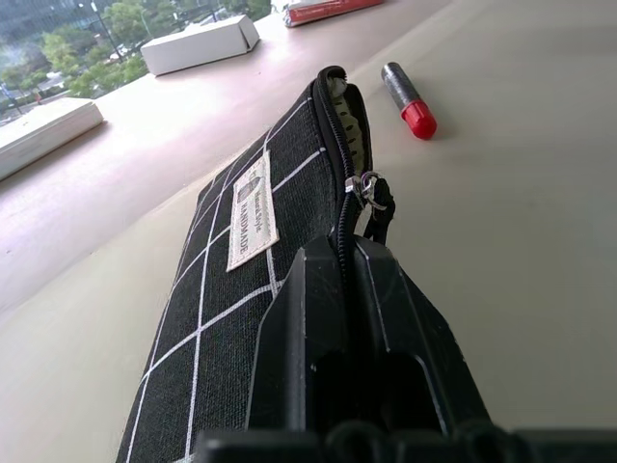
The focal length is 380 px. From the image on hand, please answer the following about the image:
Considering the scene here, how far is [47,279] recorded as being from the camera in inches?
8.71

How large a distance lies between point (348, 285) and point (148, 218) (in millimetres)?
203

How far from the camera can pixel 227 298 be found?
12.5 centimetres

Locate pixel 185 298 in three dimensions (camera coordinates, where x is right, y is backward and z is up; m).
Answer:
(-0.047, -0.145, -0.025)

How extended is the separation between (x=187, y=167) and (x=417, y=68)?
0.690 ft

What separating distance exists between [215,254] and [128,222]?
13.1 centimetres

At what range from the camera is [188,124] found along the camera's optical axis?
357 millimetres

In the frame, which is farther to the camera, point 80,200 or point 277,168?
point 80,200

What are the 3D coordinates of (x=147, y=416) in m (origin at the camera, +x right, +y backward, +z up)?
(-0.052, -0.122, -0.059)

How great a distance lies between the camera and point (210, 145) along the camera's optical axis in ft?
1.009

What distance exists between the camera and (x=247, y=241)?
136 millimetres

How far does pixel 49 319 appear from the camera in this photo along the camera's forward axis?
19.3cm

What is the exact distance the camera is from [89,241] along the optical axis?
242 millimetres

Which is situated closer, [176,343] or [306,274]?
[306,274]

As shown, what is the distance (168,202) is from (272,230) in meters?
0.153

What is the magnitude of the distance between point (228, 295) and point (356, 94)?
101 mm

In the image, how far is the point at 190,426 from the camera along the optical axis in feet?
0.343

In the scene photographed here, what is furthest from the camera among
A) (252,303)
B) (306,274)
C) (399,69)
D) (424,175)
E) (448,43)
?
(448,43)

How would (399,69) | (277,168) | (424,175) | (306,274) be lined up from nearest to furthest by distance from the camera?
(306,274)
(277,168)
(424,175)
(399,69)

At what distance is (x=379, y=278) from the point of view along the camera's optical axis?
7.2 cm

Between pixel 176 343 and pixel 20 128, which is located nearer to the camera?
pixel 176 343

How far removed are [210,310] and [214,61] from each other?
0.477 m

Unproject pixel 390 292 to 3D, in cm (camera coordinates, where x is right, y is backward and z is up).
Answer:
(1.5, -6.9, -1.1)
